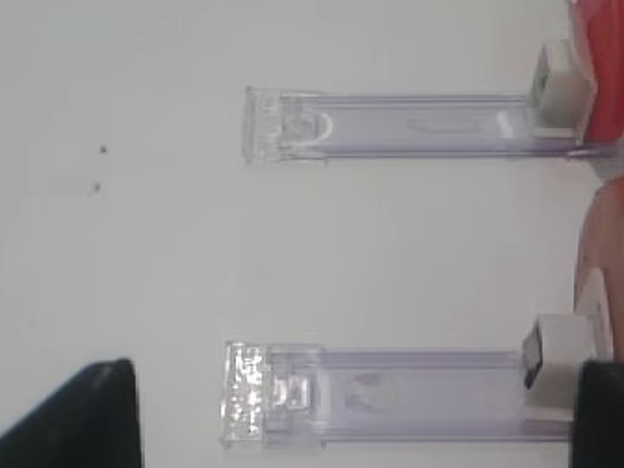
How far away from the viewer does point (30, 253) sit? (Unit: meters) 0.375 m
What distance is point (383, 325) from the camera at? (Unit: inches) 13.7 in
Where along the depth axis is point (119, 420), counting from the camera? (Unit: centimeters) 11.1 cm
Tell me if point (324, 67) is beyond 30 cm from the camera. Yes
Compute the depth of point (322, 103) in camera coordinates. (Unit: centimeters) 41.0 cm
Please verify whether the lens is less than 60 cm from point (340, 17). Yes
